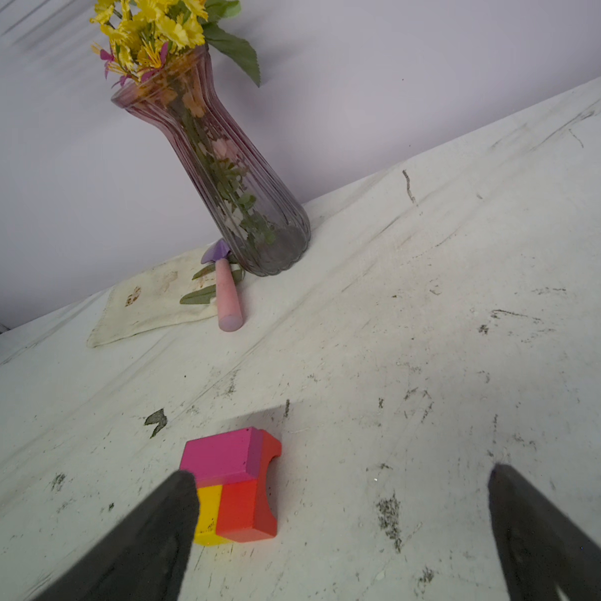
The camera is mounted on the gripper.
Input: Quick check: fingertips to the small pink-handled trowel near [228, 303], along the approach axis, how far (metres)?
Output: 0.271 m in the pointing direction.
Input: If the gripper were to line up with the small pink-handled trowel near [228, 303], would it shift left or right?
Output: Confirmed: left.
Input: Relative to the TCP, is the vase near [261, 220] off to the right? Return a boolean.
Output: False
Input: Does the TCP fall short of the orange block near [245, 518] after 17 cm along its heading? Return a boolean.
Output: False
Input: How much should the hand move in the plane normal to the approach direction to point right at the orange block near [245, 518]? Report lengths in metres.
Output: Go 0.058 m left and 0.133 m down.
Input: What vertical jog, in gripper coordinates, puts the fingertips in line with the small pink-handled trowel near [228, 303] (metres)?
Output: Shift 0.095 m down.
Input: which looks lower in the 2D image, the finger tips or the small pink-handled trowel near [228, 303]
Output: The finger tips are lower in the 2D image.
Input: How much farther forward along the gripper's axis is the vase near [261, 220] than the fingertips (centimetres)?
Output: Roughly 30.5 cm.
